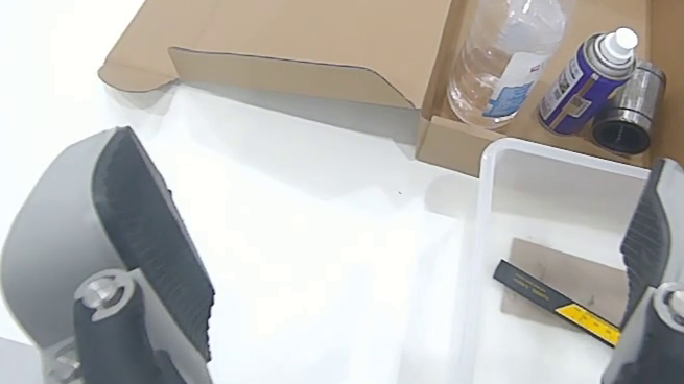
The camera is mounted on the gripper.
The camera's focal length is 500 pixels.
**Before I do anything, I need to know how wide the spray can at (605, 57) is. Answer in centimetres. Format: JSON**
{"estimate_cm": 3.9}

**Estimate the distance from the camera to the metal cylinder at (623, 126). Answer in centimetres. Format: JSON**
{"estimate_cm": 41.1}

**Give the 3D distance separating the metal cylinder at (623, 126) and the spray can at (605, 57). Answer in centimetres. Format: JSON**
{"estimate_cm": 7.7}

